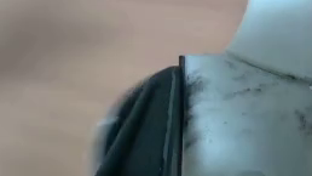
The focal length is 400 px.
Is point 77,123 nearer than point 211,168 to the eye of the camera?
No

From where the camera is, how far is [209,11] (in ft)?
2.21

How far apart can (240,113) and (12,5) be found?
0.80 metres

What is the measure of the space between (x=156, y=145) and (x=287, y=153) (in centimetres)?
4.1

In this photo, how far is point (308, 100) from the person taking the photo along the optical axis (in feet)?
0.38

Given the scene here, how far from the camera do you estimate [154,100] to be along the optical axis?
0.367 feet

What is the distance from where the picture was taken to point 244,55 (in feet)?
0.41

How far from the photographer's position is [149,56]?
64.4 centimetres

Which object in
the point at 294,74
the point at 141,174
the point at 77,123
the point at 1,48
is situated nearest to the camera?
the point at 141,174

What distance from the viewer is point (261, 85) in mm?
118

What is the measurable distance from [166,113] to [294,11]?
0.06 meters

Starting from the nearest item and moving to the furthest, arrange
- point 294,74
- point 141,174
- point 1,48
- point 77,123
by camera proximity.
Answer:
point 141,174 < point 294,74 < point 77,123 < point 1,48

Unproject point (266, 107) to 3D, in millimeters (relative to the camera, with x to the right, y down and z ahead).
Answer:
(33, 6, 115)

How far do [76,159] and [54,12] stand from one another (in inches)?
13.59

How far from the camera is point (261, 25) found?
12.7cm

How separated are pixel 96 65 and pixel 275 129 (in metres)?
0.57

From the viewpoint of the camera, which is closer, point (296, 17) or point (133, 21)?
point (296, 17)

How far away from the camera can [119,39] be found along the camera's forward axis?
69.0 centimetres

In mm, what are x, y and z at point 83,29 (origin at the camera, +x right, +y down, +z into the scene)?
(-126, -103, 734)

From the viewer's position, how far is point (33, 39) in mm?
752

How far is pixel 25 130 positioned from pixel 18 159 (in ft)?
0.16

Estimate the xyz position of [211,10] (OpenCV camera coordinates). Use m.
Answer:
(0.095, -0.133, 0.675)

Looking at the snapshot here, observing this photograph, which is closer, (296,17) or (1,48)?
(296,17)
